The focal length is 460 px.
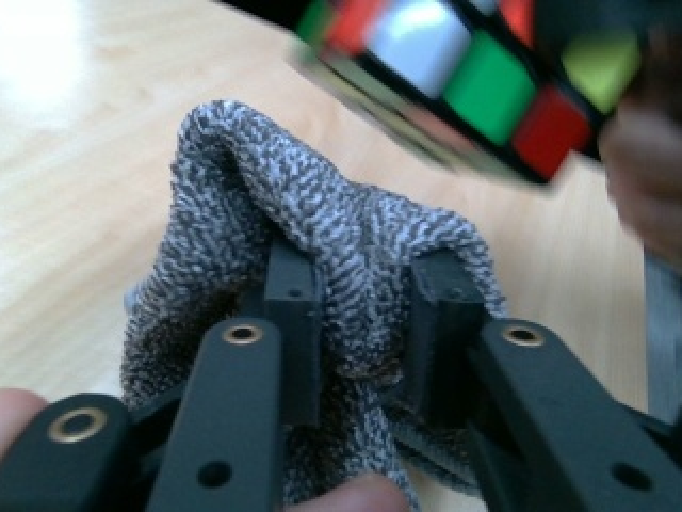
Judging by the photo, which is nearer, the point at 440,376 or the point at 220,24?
the point at 440,376

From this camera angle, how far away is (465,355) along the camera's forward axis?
8.0 cm

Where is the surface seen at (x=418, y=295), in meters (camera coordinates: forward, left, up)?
(0.085, -0.014, -0.007)

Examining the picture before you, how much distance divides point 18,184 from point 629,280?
361mm

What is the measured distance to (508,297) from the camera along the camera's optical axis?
261mm

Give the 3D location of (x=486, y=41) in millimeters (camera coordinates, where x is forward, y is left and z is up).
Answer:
(92, -28, 42)

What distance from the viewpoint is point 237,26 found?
17.93 inches

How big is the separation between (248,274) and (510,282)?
21.0 centimetres

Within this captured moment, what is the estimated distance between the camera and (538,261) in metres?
0.294

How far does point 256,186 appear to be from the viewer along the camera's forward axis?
90 mm

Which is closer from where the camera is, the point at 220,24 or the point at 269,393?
the point at 269,393

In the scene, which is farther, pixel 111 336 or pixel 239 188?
pixel 111 336

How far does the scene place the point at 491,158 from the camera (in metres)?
0.104

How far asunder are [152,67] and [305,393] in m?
0.352

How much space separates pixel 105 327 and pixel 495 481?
0.165 metres

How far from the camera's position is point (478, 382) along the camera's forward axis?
0.249 feet

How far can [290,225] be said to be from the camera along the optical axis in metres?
0.089
